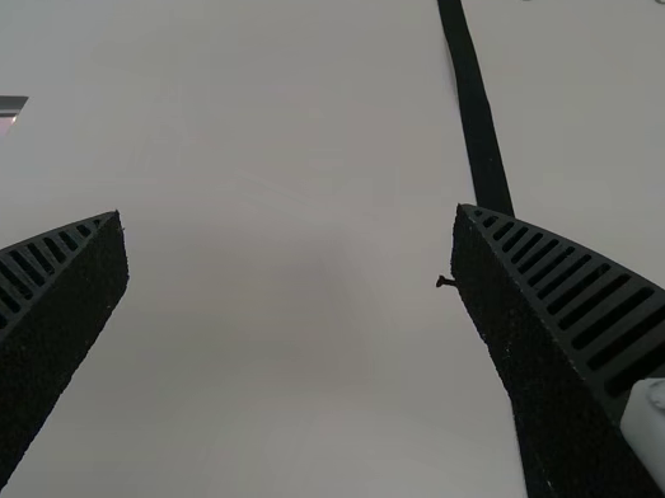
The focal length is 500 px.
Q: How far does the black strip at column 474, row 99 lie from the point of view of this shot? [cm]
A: Approx. 41.9 cm
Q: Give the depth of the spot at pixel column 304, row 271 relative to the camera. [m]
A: Approx. 0.321 m
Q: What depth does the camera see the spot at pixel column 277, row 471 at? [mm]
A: Approx. 254 mm
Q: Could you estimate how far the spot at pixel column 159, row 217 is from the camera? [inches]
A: Approx. 13.5 in
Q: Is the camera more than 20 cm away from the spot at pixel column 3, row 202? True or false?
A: True
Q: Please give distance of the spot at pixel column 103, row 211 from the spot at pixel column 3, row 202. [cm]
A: Approx. 7.5 cm
